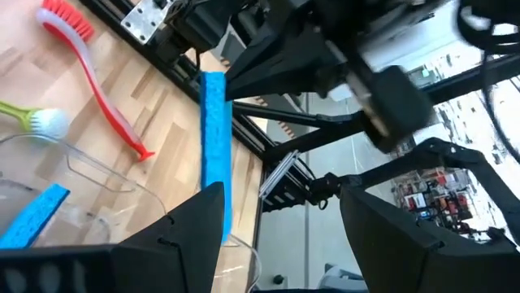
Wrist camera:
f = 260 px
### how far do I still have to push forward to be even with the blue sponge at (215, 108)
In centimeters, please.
Close to 6.4 cm.

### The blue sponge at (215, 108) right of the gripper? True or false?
false

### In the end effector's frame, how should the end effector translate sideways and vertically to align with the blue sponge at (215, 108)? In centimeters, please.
It's 3.9 cm left and 2.3 cm up in the gripper's frame.

